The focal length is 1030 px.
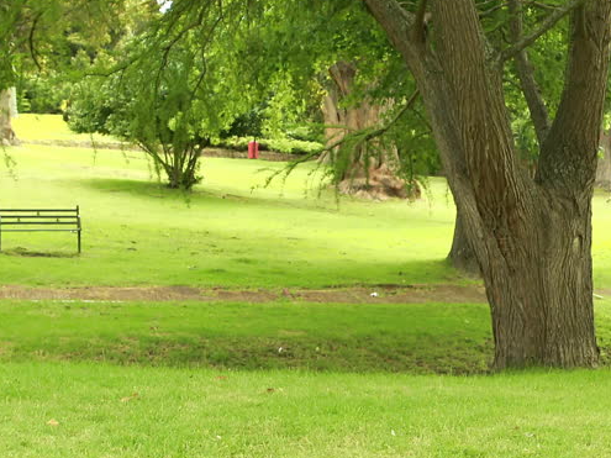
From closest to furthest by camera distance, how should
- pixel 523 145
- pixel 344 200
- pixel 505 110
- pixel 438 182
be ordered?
pixel 505 110, pixel 523 145, pixel 344 200, pixel 438 182

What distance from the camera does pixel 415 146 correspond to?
1763cm

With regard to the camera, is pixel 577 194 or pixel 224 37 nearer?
pixel 577 194

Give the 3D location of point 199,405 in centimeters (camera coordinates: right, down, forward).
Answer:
(-81, 135, 793)

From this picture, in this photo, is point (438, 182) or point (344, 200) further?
point (438, 182)

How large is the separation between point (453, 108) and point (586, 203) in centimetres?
220

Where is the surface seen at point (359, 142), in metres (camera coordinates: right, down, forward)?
(0.87, -1.37, 16.34)

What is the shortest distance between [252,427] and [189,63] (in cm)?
740

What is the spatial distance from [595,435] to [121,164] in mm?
40689

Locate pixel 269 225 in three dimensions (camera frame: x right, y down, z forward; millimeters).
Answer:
(-1073, -110, 31345)

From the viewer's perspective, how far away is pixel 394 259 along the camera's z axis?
972 inches

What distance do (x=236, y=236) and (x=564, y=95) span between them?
55.3 ft

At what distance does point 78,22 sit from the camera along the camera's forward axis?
11.4 m

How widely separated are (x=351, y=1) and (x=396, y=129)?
10.3ft

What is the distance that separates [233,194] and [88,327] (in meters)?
24.3

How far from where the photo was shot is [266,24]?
15331 mm

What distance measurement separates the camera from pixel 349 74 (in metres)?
30.0

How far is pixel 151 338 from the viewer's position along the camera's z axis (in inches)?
559

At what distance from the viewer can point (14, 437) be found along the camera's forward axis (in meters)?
6.65

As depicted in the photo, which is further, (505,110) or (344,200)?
(344,200)

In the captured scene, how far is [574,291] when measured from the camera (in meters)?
11.9

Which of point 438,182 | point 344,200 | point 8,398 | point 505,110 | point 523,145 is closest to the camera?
point 8,398

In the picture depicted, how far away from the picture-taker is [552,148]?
12.1 metres
